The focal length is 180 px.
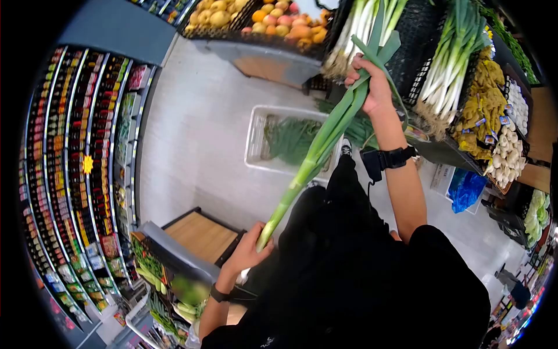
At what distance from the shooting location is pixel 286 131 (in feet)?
4.816

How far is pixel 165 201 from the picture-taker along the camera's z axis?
174.9 centimetres

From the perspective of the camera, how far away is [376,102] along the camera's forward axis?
282mm

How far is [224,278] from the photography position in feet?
1.177

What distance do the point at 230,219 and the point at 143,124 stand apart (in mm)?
1719

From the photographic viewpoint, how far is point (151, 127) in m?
1.624

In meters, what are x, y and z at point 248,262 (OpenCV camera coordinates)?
(-0.099, 0.181, 0.371)

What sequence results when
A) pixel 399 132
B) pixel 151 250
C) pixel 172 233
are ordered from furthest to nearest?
pixel 172 233, pixel 151 250, pixel 399 132

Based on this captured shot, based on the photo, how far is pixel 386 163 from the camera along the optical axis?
0.320 m

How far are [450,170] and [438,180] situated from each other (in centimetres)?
18.9

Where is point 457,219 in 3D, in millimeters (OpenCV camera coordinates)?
(2082, 457, 1496)

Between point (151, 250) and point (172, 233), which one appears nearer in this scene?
point (151, 250)

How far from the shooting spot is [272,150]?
151.5cm

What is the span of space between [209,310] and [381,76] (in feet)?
2.036

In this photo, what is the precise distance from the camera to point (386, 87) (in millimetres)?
261

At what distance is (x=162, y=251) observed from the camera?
0.891 m

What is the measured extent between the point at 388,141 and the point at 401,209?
14.0 centimetres

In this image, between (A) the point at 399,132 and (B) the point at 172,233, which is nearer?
(A) the point at 399,132

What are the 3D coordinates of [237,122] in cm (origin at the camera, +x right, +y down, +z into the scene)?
(-48.8, -53.5, 148.9)

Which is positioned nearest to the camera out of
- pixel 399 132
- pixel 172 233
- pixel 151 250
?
pixel 399 132

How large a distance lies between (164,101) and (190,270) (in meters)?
1.824

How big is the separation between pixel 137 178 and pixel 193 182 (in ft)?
3.576
